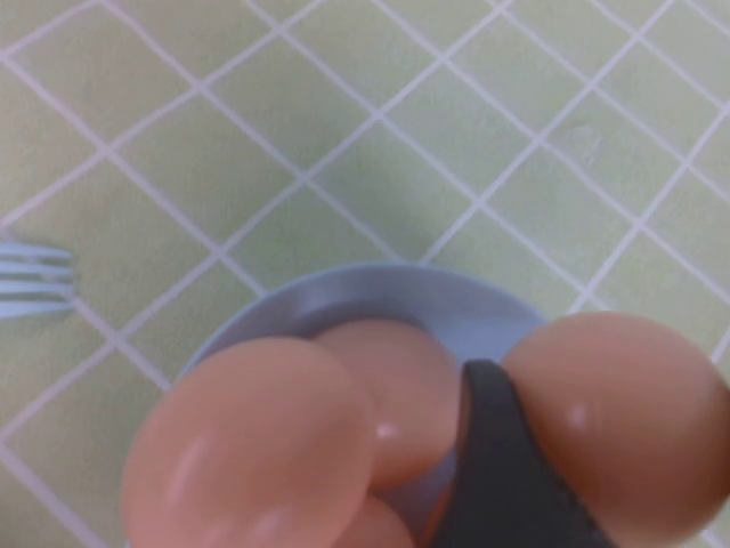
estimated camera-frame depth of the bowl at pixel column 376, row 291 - 18.4 centimeters
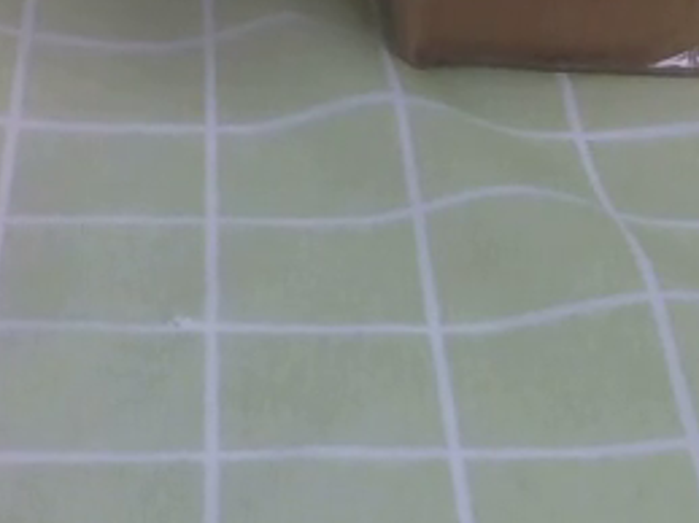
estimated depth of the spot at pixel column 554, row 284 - 36.2 centimeters
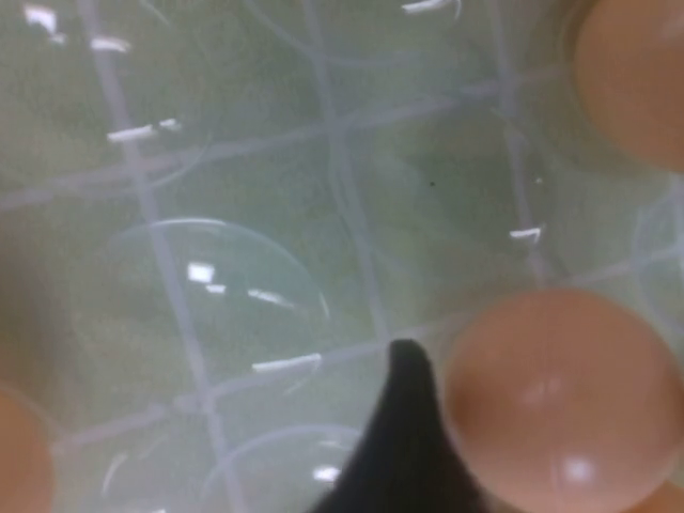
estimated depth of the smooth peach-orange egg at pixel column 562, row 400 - 11.7 centimeters
